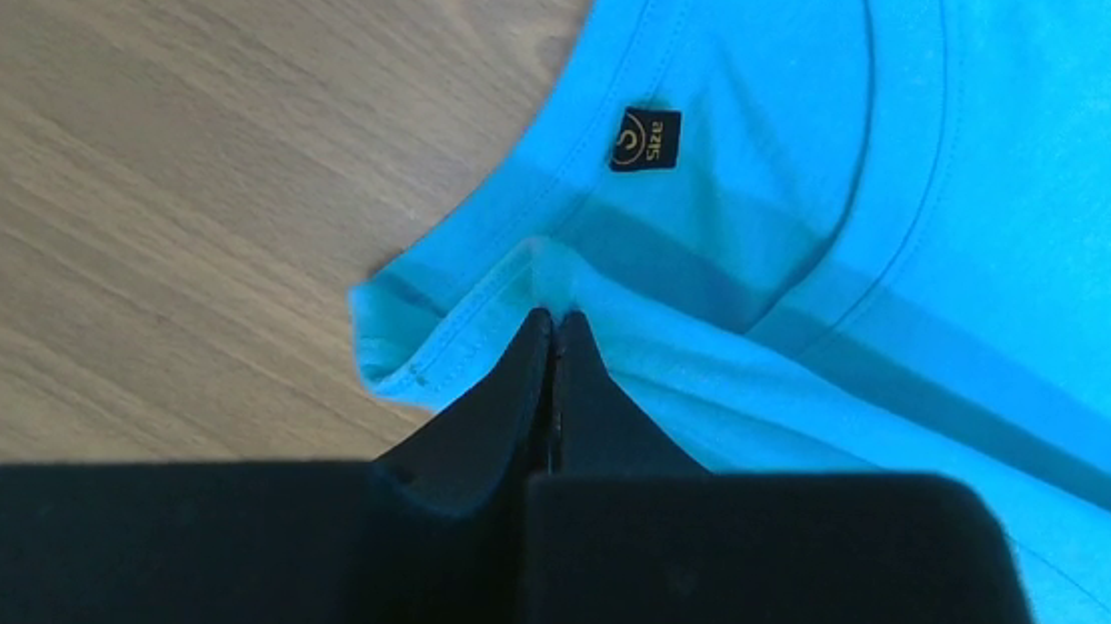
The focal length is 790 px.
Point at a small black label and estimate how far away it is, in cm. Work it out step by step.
Pixel: (649, 131)
Opposite edges: (617, 140), (677, 140)
Span in pixels = 677 - 617 = 60 px
Real span ≈ 1.5 cm
Distance = focal length * real span / span in pixels = 790 * 1.5 / 60 = 19.8 cm
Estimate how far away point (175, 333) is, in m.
0.229
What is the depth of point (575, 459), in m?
0.080
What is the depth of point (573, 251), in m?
0.210
